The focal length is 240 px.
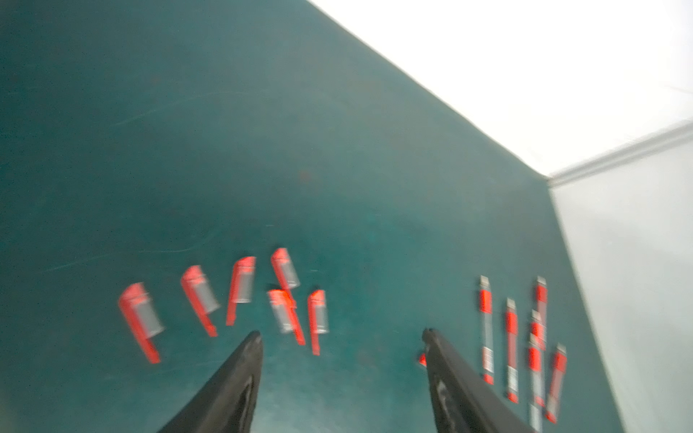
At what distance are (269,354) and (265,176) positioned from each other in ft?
0.500

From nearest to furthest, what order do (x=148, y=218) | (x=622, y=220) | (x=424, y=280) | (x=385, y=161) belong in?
(x=148, y=218), (x=424, y=280), (x=385, y=161), (x=622, y=220)

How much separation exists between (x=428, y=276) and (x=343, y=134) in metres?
0.213

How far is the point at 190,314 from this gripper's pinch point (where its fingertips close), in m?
0.145

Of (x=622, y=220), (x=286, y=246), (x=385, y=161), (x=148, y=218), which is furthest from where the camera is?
(x=622, y=220)

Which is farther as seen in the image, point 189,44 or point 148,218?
point 189,44

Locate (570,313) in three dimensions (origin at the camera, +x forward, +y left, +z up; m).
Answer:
(0.508, -0.477, -0.204)

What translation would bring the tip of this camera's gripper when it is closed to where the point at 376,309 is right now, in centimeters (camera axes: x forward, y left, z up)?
(17.2, -3.7, -5.3)

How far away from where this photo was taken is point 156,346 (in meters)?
0.166

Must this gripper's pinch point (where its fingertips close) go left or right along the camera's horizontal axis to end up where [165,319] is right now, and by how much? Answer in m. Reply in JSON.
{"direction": "left", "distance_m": 0.127}

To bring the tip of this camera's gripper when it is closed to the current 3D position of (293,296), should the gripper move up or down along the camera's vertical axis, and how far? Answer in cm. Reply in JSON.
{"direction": "down", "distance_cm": 2.5}

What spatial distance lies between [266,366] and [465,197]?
39.9 centimetres

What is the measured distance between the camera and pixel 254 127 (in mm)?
260

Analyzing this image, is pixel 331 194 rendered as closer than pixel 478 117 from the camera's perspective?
Yes

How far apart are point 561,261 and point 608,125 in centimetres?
30.9

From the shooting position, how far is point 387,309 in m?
0.275

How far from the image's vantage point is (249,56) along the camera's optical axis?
0.287 m

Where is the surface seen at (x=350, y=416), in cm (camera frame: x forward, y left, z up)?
(21.7, -0.6, -17.4)

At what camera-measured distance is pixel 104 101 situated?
196mm

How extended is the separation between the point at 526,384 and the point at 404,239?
0.931ft

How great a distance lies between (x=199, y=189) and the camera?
213 mm

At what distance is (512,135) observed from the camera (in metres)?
0.595

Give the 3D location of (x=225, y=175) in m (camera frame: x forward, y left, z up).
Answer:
(0.228, 0.110, 0.030)

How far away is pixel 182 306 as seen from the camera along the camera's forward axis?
18.0 cm

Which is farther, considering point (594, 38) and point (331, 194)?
point (594, 38)

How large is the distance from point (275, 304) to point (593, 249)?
81.2 cm

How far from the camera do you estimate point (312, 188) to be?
0.898 ft
